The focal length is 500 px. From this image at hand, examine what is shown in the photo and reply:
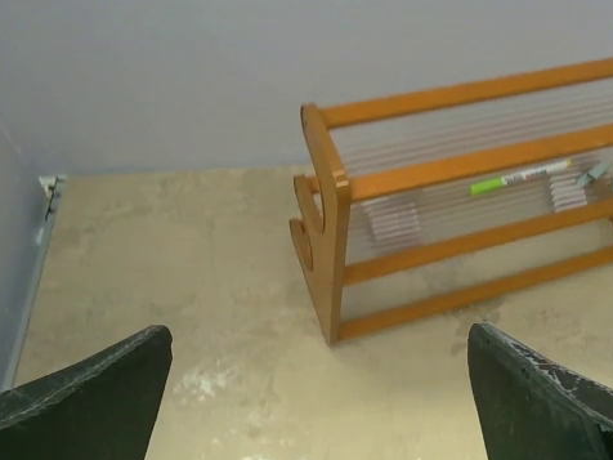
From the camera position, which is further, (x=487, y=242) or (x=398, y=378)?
(x=398, y=378)

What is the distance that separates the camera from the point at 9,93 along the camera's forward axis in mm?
676

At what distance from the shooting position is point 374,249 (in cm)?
54.6

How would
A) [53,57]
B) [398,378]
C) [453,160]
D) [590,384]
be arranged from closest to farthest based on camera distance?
[590,384]
[453,160]
[398,378]
[53,57]

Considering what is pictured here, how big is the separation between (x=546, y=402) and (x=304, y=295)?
0.589 meters

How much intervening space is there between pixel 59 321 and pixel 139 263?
0.396ft

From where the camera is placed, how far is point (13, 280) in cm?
68.9

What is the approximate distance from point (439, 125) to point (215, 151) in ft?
1.110

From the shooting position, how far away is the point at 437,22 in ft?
2.059

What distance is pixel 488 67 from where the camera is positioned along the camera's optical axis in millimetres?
684

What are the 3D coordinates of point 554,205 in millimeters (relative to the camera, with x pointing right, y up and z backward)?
(288, 29, -561)

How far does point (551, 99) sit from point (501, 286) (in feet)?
0.805

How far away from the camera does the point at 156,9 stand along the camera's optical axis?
599 mm

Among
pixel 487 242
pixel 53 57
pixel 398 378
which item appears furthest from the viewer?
pixel 53 57

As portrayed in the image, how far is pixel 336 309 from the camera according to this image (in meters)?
0.537

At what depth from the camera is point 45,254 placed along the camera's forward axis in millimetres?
719

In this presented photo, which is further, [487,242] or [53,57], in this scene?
[53,57]

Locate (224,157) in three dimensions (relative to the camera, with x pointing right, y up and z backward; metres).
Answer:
(-0.125, 0.111, -0.792)

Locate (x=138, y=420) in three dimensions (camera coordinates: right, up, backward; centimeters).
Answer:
(-4.2, -4.8, -12.7)

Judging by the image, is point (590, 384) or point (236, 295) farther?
point (236, 295)

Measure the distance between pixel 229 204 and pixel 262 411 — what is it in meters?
0.314

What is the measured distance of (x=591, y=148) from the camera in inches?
16.73

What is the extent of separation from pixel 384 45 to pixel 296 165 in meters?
0.237
